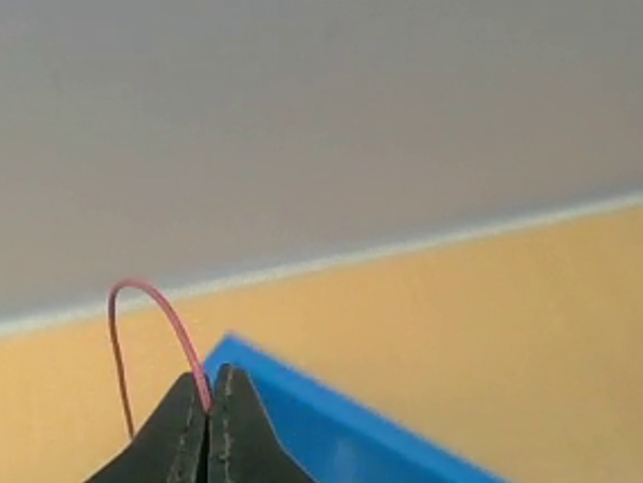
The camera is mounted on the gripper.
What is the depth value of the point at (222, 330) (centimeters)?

54.2

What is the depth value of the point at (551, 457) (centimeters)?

48.5

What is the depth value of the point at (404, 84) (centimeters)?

47.8

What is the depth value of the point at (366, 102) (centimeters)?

48.0

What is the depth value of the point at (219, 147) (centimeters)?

47.6

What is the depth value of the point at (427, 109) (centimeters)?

49.6

